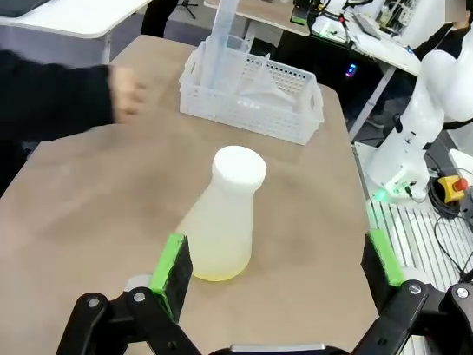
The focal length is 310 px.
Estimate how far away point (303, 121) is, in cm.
60.0
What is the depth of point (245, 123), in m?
0.608
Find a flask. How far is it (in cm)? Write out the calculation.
Position in the image: (222, 220)
Edge pixels: (191, 207), (253, 218)
Apparent size = √((253 - 191)² + (218 - 207)²) = 63 px
Actual size ≈ 6.9 cm
Depth = focal length · actual size / apparent size = 310 · 6.9 / 63 = 34.0 cm
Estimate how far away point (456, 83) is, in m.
0.600
